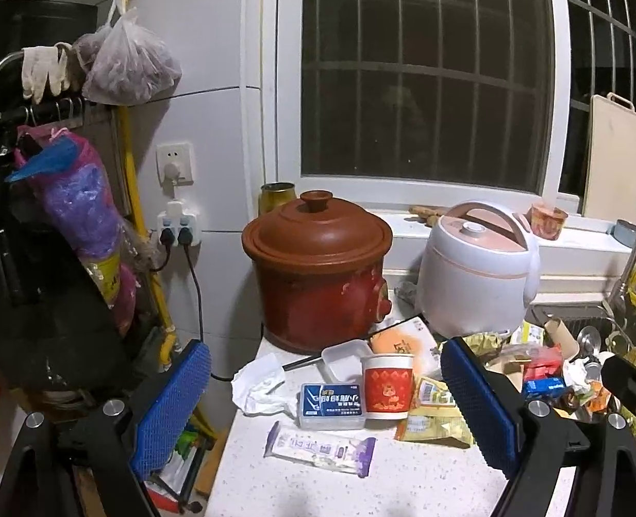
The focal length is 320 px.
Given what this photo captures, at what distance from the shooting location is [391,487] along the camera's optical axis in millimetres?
293

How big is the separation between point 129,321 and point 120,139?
37.1 centimetres

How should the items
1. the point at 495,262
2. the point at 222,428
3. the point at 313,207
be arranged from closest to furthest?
the point at 495,262 < the point at 313,207 < the point at 222,428

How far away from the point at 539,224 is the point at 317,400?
0.63 metres

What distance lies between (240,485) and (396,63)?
94.9cm

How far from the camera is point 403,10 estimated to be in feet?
2.10

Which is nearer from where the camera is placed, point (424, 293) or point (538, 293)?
point (424, 293)

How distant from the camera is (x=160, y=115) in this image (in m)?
0.56

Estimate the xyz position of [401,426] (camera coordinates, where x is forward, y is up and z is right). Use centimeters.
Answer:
(36.4, -22.0, 10.8)

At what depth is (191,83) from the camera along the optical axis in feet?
1.72

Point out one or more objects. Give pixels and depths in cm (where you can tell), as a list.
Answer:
- rack (2, 67)
- purple-white wrapper (320, 449): 33.3 cm
- white counter (325, 507): 27.4 cm
- blue-and-white box (332, 405): 37.7 cm
- brown clay pot (318, 275): 41.9 cm
- crumpled tissue (257, 384): 41.3 cm

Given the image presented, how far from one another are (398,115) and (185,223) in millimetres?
613

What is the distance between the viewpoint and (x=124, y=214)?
0.60 metres

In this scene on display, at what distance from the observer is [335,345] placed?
0.47 meters

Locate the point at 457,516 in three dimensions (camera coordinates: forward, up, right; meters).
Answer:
(0.243, -0.293, 0.155)

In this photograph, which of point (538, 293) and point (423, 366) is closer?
point (423, 366)

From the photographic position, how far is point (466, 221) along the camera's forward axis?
48.6 cm

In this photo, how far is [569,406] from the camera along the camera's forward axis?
1.081 ft
